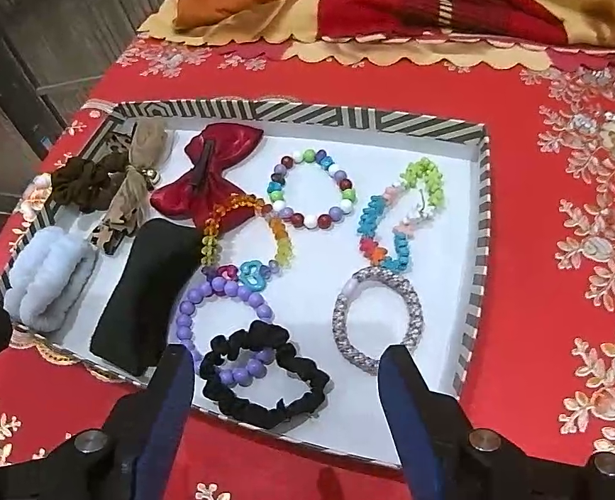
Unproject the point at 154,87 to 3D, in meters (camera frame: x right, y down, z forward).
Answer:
(-0.169, -0.182, 0.446)

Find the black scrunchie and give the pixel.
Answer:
[265, 376]

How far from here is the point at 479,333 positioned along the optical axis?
244mm

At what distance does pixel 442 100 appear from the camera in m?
0.358

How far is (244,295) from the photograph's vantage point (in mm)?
272

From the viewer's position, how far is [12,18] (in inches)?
30.96

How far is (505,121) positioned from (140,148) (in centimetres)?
31.2

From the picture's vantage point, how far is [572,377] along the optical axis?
218 mm

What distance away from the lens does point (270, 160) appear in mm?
343

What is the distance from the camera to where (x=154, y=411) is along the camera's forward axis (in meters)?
0.088

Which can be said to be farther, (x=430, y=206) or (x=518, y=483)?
(x=430, y=206)

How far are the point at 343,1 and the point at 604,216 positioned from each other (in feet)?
1.100

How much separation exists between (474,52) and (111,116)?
0.362 m

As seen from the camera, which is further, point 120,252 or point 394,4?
point 394,4

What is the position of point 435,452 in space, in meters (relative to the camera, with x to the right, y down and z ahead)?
(0.026, 0.039, 0.077)

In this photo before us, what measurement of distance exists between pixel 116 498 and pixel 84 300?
10.71 inches

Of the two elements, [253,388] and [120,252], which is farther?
[120,252]

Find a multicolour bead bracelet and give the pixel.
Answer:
(315, 187)

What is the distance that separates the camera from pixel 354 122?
1.046 ft
